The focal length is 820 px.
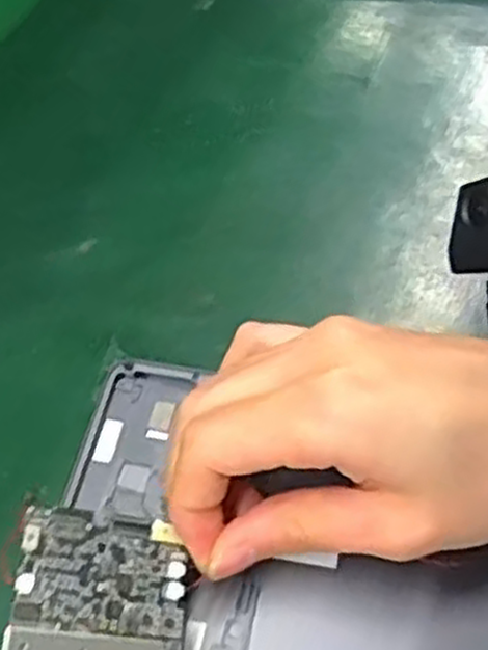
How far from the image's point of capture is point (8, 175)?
1.221 feet

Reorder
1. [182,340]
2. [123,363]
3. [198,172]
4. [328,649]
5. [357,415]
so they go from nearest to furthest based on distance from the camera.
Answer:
[357,415]
[328,649]
[123,363]
[182,340]
[198,172]

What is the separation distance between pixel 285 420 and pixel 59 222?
18.8 centimetres

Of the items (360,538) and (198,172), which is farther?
(198,172)

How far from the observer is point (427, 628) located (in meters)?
0.251

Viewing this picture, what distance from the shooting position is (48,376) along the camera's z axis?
321mm

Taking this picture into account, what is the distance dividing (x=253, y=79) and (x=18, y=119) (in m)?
0.117

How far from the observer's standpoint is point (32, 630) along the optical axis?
21.4 centimetres

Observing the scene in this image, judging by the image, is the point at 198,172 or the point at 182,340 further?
the point at 198,172

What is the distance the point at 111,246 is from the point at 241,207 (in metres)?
0.058

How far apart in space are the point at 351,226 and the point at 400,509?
161mm

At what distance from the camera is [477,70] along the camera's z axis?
0.400m

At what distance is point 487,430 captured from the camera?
209mm

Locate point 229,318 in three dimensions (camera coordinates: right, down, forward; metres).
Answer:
(-0.005, -0.003, 0.330)

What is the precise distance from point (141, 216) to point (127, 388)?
0.100 metres

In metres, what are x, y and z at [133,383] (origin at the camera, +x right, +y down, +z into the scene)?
(-0.038, 0.019, 0.290)

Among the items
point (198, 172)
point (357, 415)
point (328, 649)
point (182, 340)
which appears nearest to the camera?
point (357, 415)

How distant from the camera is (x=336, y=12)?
42.6 cm

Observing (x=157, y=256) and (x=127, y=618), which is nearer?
(x=127, y=618)

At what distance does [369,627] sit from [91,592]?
0.272 feet

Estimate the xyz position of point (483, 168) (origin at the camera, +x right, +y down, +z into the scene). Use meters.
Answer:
(0.111, -0.072, 0.368)

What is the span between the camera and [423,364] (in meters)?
0.216

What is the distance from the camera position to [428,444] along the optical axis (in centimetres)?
20.7
